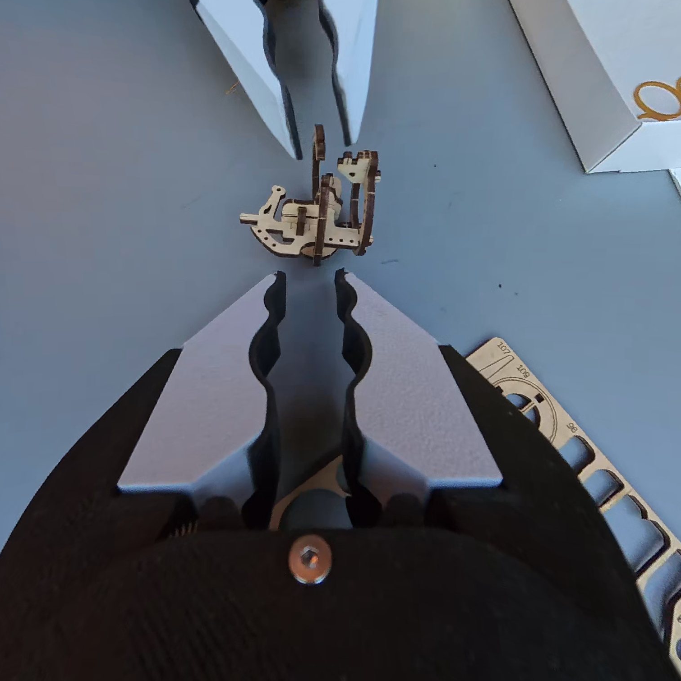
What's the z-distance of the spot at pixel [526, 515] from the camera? 6.4cm
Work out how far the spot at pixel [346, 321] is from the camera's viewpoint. 10.8cm
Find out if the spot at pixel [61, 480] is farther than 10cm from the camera nope
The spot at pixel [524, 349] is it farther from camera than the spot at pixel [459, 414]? yep
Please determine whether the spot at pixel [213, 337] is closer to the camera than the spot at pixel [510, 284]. yep
